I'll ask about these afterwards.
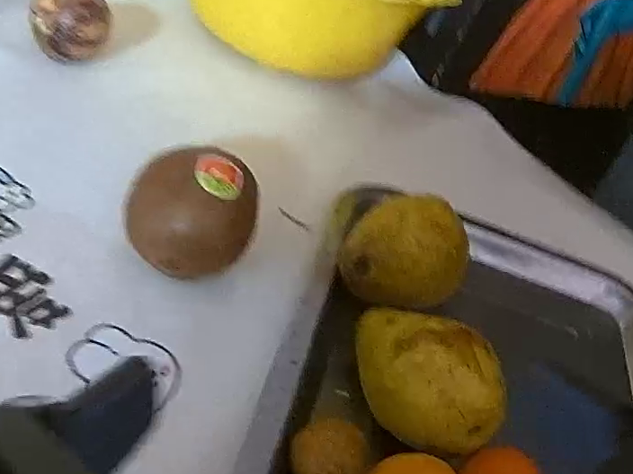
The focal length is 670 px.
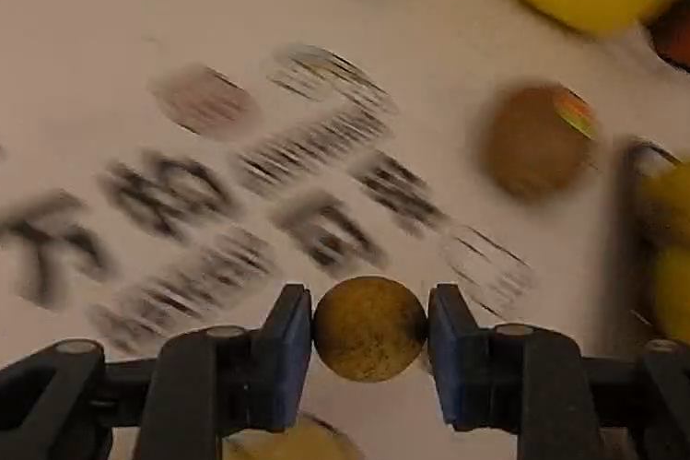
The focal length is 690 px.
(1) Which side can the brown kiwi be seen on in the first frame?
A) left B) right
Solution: A
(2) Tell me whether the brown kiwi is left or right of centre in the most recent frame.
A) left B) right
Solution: B
